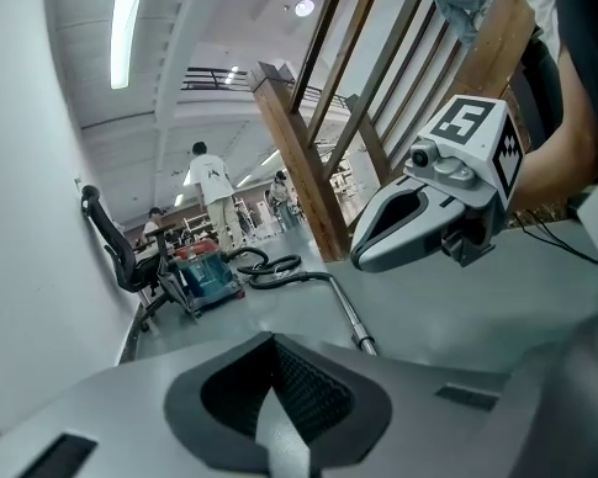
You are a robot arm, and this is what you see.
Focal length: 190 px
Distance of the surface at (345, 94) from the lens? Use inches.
79.7 inches

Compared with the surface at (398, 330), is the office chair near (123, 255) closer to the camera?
nope

